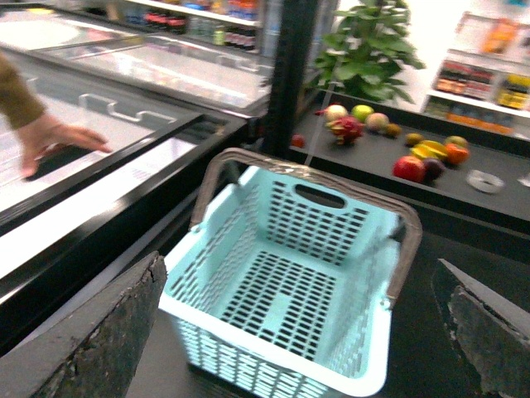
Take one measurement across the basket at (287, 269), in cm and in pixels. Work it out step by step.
Real size ≈ 28.7 cm
Opposite edges: (171, 252), (391, 309)
Size in pixels = sqrt((391 - 171)^2 + (309 - 252)^2) = 227 px
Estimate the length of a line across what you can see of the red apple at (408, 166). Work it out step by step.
Real size ≈ 9.7 cm
Opposite edges: (395, 163), (425, 172)
Size in pixels = sqrt((425 - 395)^2 + (172 - 163)^2) = 31 px
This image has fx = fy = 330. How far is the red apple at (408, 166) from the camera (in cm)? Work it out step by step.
Distance from the camera = focal length * real size / size in pixels = 330 * 9.7 / 31 = 103.3 cm
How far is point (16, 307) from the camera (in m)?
0.40
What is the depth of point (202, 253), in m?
0.49
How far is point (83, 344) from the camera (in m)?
0.06
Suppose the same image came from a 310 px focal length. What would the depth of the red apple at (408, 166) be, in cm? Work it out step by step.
Distance from the camera = focal length * real size / size in pixels = 310 * 9.7 / 31 = 97.0 cm
